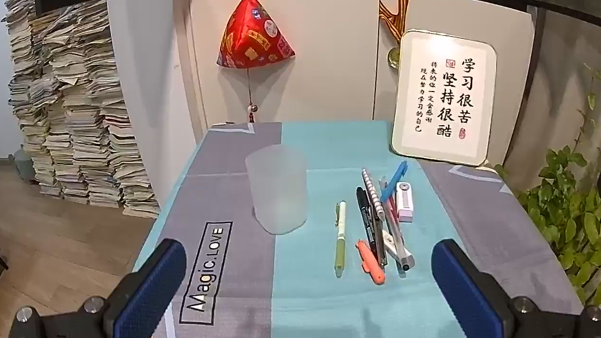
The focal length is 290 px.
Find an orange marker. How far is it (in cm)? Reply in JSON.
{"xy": [371, 265], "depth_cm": 31.9}
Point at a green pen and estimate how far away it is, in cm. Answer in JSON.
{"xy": [341, 204], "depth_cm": 41.4}
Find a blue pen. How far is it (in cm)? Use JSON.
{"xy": [402, 168], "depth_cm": 48.3}
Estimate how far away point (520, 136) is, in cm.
91.5
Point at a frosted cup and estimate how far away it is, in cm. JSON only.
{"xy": [291, 207], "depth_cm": 36.2}
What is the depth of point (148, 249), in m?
0.341
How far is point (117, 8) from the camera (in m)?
0.614
